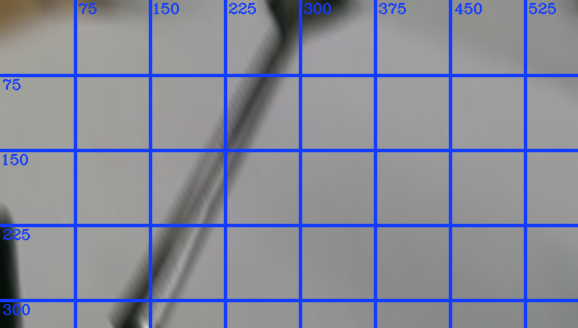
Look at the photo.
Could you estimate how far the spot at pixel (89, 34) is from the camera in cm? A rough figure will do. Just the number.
22
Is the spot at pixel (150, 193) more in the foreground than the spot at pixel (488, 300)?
No
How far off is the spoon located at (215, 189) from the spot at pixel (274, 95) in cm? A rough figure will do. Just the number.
3
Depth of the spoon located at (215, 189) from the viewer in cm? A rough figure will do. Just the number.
17
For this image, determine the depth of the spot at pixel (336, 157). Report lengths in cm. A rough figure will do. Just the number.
18
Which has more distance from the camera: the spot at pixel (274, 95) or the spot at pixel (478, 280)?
spot at pixel (274, 95)
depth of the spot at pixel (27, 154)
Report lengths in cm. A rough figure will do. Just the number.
19
